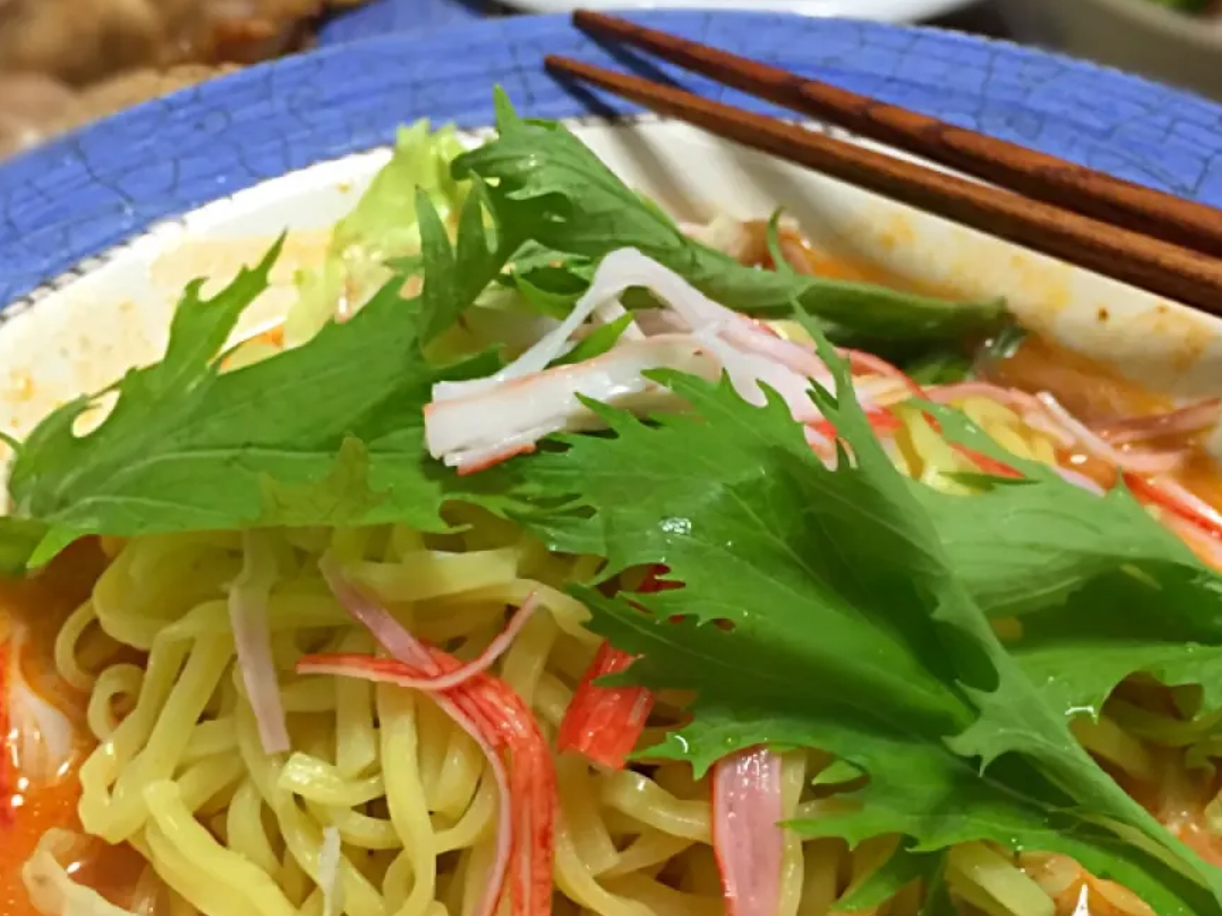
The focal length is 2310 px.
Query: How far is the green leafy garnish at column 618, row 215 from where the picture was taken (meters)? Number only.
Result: 0.326
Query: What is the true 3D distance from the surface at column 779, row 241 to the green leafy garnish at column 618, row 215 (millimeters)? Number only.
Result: 35
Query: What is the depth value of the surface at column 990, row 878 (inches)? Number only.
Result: 11.7
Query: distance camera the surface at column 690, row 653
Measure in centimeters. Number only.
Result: 28.9
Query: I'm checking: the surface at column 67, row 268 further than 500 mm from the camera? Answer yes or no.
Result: no
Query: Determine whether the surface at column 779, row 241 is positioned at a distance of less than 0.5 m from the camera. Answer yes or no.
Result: yes
